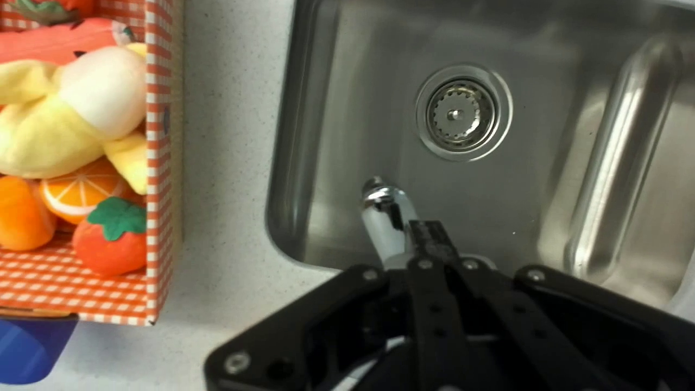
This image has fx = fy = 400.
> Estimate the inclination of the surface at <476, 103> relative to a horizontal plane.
12°.
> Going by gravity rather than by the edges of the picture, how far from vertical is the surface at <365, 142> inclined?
83°.
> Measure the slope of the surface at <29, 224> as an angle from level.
44°.
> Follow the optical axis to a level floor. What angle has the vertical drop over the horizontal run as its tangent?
78°.
